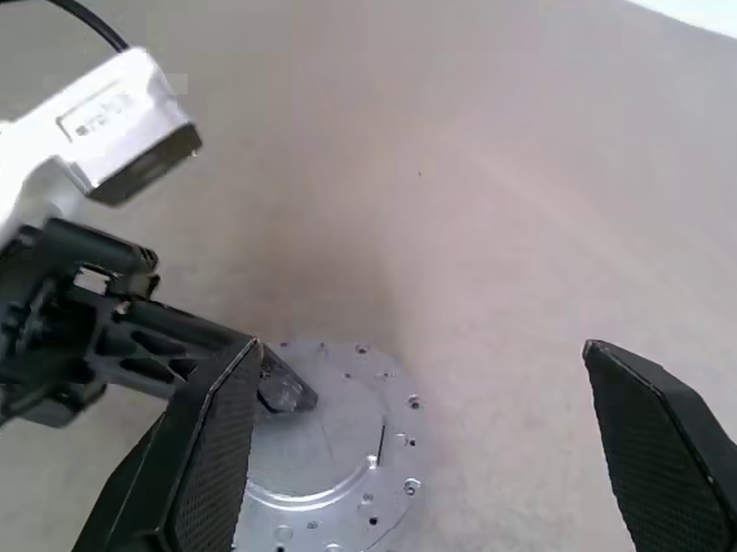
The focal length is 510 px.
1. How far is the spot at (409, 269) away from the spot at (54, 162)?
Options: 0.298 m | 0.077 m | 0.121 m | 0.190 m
0.190 m
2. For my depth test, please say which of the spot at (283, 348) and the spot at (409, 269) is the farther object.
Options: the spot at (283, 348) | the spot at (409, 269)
the spot at (409, 269)
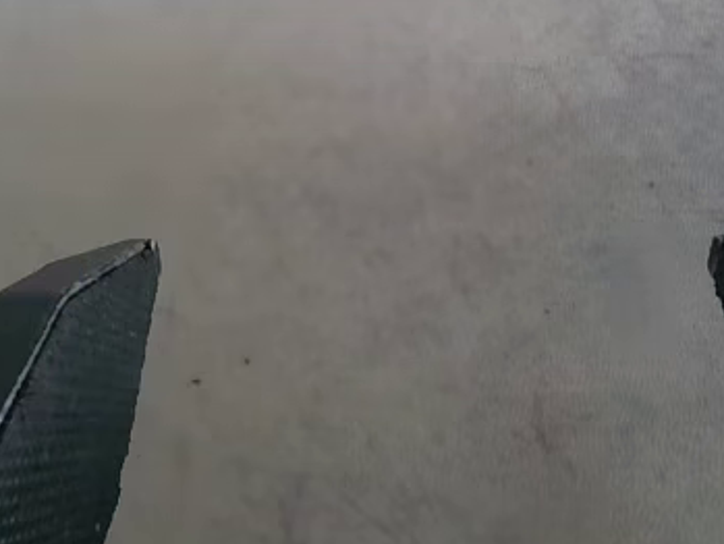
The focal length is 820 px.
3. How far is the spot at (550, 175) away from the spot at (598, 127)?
0.020 m
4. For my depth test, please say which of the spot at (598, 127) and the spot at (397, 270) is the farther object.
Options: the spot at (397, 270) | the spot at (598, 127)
the spot at (598, 127)
